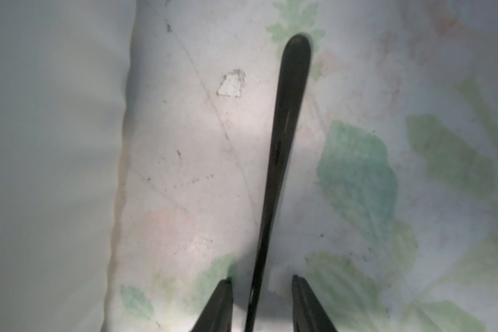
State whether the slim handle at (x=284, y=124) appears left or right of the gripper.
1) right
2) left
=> 1
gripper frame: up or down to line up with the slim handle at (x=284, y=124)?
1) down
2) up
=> 2
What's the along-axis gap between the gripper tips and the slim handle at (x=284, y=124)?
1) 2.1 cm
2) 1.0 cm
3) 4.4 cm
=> 1
